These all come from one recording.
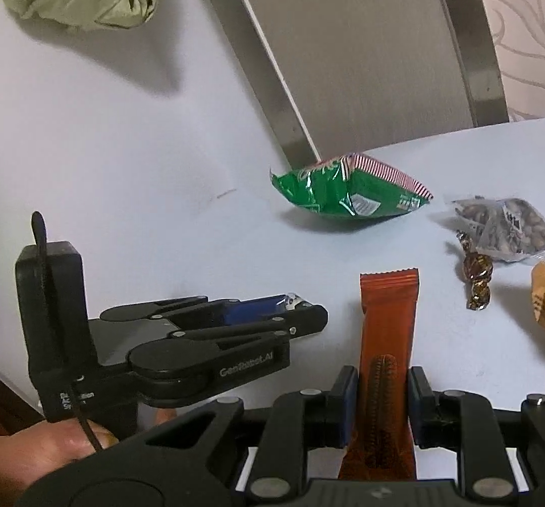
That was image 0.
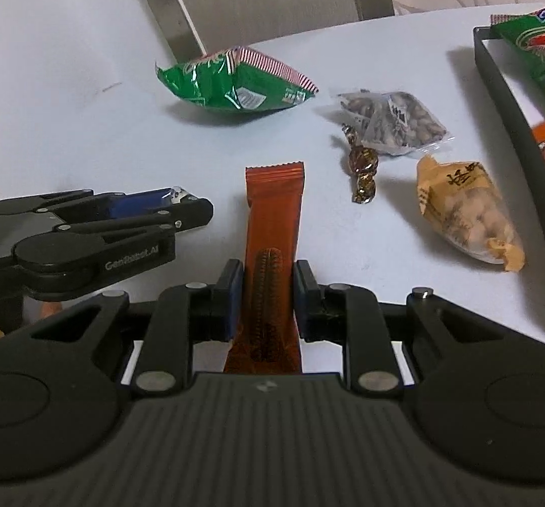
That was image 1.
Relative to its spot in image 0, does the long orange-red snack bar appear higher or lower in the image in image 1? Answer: higher
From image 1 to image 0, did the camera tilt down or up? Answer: up
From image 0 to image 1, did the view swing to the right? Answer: yes
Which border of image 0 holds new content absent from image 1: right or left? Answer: left
